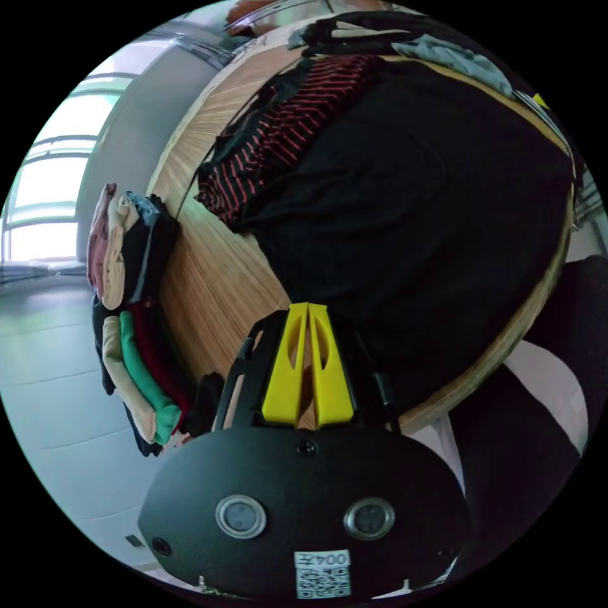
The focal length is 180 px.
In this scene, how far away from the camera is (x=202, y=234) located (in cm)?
36.0

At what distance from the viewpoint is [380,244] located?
0.605 ft

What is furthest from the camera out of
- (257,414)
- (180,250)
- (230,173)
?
(180,250)

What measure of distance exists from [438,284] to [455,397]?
13.7 cm

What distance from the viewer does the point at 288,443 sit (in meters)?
0.05

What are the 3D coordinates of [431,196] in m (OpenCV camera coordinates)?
(0.140, -0.128, 0.147)

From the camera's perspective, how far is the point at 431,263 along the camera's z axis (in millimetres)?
159

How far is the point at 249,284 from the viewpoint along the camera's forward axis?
0.960ft

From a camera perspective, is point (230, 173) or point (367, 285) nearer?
point (367, 285)

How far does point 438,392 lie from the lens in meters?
0.16

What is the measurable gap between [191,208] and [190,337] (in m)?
0.36

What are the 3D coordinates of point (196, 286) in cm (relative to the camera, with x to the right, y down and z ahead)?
(-27.2, -5.7, 38.2)

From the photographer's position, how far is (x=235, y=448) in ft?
0.14

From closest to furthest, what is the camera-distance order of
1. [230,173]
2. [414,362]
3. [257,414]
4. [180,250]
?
[257,414]
[414,362]
[230,173]
[180,250]

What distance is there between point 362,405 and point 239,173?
1.302ft

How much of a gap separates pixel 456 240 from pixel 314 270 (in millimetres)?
175

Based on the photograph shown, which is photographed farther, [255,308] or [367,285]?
[255,308]

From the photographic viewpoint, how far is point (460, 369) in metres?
0.15

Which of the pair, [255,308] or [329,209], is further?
[255,308]

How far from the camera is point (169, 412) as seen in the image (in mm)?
334

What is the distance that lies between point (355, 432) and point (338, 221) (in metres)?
0.22

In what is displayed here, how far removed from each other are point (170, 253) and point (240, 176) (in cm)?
36.8

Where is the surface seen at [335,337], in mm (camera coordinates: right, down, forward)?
(15, 15, 94)
